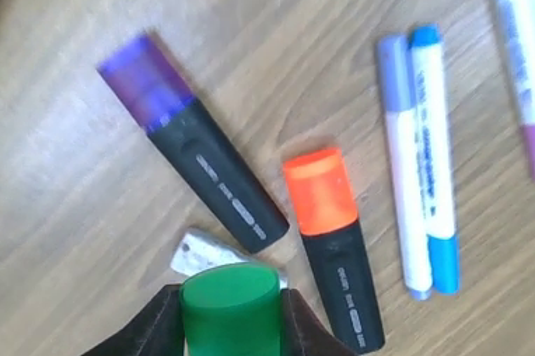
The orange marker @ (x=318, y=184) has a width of 3 cm.
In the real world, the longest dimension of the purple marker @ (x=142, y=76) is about 10 cm.
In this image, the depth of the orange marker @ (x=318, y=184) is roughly 24 cm.
